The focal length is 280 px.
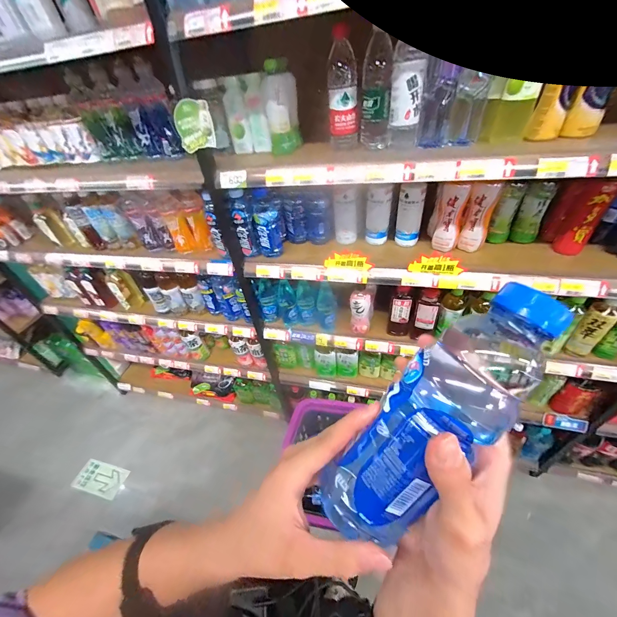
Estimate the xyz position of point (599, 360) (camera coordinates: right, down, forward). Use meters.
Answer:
(0.867, 0.154, 0.842)

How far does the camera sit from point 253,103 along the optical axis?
688 millimetres

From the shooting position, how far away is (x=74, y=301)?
138.0 cm

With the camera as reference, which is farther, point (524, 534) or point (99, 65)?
point (524, 534)

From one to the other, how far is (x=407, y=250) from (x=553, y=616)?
1.490 meters

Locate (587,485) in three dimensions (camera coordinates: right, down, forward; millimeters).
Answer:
(1258, 799, 1274)

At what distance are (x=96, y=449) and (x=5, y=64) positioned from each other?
1.888 meters

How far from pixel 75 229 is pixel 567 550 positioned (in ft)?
7.401

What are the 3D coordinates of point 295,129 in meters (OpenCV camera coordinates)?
(-0.033, -0.473, 0.746)

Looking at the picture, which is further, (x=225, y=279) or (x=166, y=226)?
(x=225, y=279)

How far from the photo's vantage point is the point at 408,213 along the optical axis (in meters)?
0.809

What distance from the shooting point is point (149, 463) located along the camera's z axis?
1.696 metres

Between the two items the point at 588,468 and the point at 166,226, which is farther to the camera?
the point at 588,468

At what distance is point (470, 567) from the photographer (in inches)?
6.51

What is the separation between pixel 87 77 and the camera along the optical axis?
2.361 feet

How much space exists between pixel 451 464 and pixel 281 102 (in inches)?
30.33

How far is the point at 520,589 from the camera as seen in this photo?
1.192 metres

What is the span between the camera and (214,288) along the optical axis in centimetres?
106.8

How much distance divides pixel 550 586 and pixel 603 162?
1557 mm

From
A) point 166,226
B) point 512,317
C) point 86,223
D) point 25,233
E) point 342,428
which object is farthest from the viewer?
point 25,233

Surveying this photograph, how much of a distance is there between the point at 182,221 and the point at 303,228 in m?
0.380

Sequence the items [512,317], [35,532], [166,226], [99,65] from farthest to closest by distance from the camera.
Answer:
[35,532]
[166,226]
[99,65]
[512,317]

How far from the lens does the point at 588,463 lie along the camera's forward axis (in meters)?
1.208
